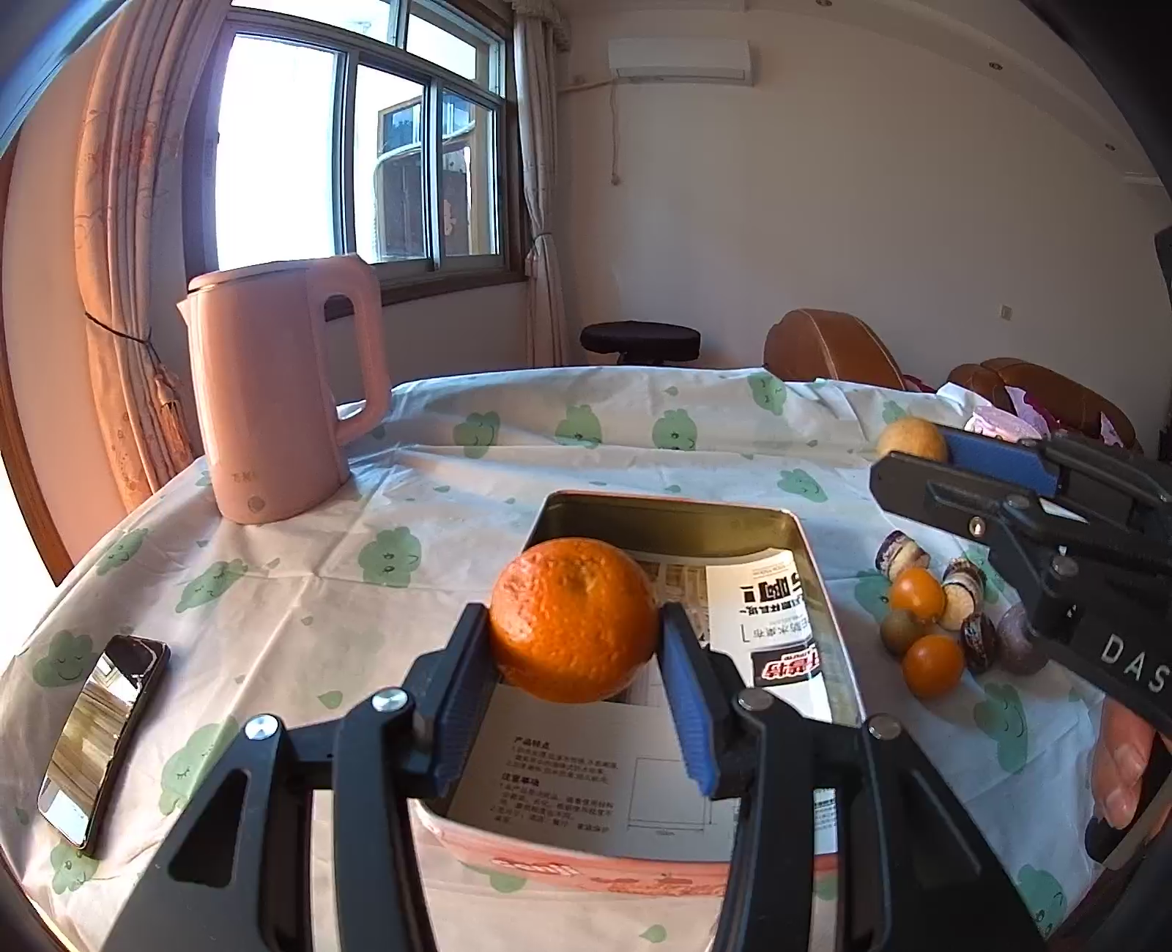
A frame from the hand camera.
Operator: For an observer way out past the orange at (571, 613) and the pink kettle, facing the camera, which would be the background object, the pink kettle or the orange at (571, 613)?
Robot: the orange
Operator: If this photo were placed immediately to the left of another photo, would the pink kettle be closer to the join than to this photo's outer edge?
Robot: no
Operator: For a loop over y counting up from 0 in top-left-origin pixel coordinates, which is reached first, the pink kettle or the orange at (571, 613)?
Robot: the pink kettle
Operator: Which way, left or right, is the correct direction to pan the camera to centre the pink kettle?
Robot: left
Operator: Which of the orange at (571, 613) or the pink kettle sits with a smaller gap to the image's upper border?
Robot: the pink kettle
